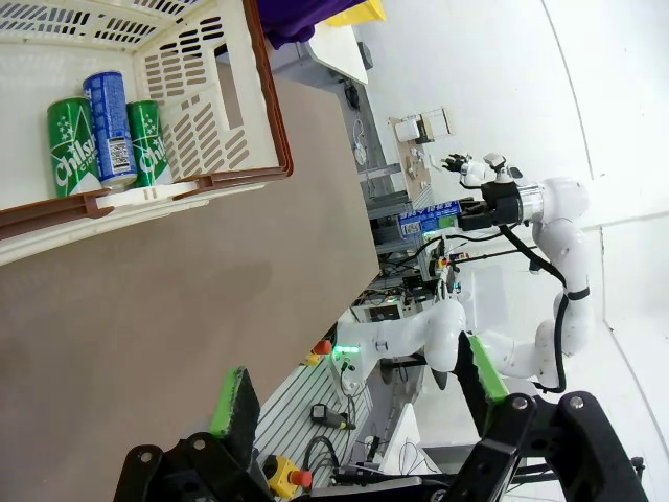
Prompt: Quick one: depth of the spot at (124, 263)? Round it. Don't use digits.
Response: Forty-one centimetres.

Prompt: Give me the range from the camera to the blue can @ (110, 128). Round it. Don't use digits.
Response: Thirty-five centimetres.

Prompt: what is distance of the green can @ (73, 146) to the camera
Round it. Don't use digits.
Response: Thirty-one centimetres.

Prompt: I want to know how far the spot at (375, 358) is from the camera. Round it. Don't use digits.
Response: One hundred twelve centimetres.

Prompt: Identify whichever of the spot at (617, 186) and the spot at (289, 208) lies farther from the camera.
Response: The spot at (617, 186).

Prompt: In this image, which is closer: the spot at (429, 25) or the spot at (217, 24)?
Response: The spot at (217, 24).

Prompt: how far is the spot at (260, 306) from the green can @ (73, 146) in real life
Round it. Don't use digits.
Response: Forty-one centimetres.

